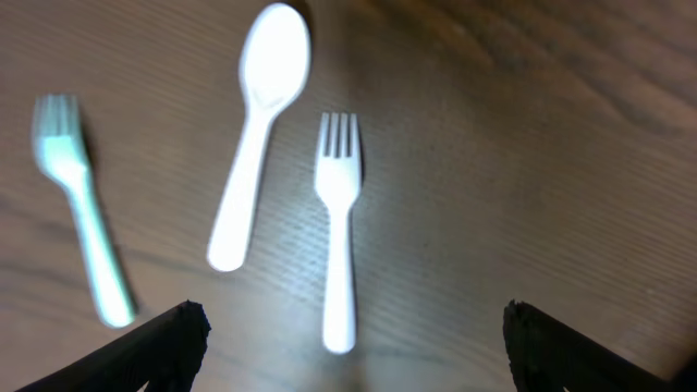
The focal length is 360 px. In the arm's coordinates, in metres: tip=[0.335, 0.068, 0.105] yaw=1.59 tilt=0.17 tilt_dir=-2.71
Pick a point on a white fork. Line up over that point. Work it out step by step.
White fork: at (338, 169)
Where the gripper would land: (364, 194)
Offset right in the picture ≈ -0.015 m
Offset up in the picture ≈ 0.017 m
Picture right, in the arm's axes = (cos(yaw), sin(yaw)) = (cos(1.59), sin(1.59)) = (-0.019, 1.000)
Picture up, in the arm's axes = (-sin(yaw), cos(yaw)) = (-1.000, -0.019)
Move = offset right × picture right + offset up × picture up = -0.015 × (-0.019, 1.000) + 0.017 × (-1.000, -0.019) = (-0.017, -0.015) m
Target = tip + move = (0.335, 0.068) + (-0.017, -0.015) = (0.318, 0.053) m
Length of the move = √((-0.017)² + (-0.015)²) = 0.023 m
Already lined up (within 0.02 m)? 0.023 ≥ 0.02, so no
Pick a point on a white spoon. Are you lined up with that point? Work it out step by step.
White spoon: at (274, 60)
Where the gripper would land: (364, 194)
Offset right in the picture ≈ -0.048 m
Offset up in the picture ≈ 0.074 m
Picture right, in the arm's axes = (cos(yaw), sin(yaw)) = (cos(1.59), sin(1.59)) = (-0.019, 1.000)
Picture up, in the arm's axes = (-sin(yaw), cos(yaw)) = (-1.000, -0.019)
Move = offset right × picture right + offset up × picture up = -0.048 × (-0.019, 1.000) + 0.074 × (-1.000, -0.019) = (-0.073, -0.049) m
Target = tip + move = (0.335, 0.068) + (-0.073, -0.049) = (0.262, 0.019) m
Length of the move = √((-0.073)² + (-0.049)²) = 0.088 m
Lined up (within 0.02 m)? 0.088 ≥ 0.02, so no
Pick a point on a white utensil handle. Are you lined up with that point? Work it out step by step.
White utensil handle: at (340, 297)
Where the gripper would land: (364, 194)
Offset right in the picture ≈ -0.013 m
Offset up in the picture ≈ -0.070 m
Picture right, in the arm's axes = (cos(yaw), sin(yaw)) = (cos(1.59), sin(1.59)) = (-0.019, 1.000)
Picture up, in the arm's axes = (-sin(yaw), cos(yaw)) = (-1.000, -0.019)
Move = offset right × picture right + offset up × picture up = -0.013 × (-0.019, 1.000) + (-0.070) × (-1.000, -0.019) = (0.070, -0.012) m
Target = tip + move = (0.335, 0.068) + (0.070, -0.012) = (0.405, 0.056) m
Length of the move = √(0.070² + (-0.012)²) = 0.071 m
Lined up (within 0.02 m)? 0.071 ≥ 0.02, so no
